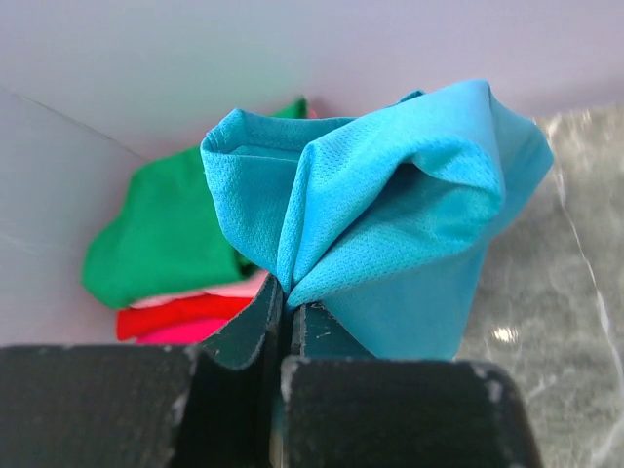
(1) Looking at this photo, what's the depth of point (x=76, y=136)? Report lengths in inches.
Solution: 18.1 in
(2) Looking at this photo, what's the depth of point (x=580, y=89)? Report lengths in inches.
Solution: 12.8 in
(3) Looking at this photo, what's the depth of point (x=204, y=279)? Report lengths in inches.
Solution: 11.0 in
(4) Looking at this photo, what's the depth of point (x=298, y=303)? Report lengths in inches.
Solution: 4.2 in
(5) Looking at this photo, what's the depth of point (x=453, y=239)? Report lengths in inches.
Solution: 4.1 in
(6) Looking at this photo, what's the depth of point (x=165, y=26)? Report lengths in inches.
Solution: 11.7 in
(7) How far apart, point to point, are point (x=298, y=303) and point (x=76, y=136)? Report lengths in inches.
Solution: 18.5 in
